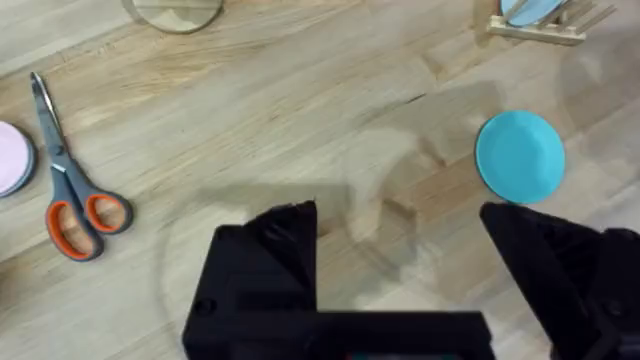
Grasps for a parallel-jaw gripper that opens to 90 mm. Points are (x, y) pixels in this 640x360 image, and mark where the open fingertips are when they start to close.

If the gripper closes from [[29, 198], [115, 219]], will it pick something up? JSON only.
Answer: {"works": false, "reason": "slips"}

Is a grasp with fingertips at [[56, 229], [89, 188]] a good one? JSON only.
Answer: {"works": false, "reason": "too_narrow"}

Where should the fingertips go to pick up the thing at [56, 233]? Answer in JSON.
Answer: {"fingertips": [[45, 245], [99, 174]]}

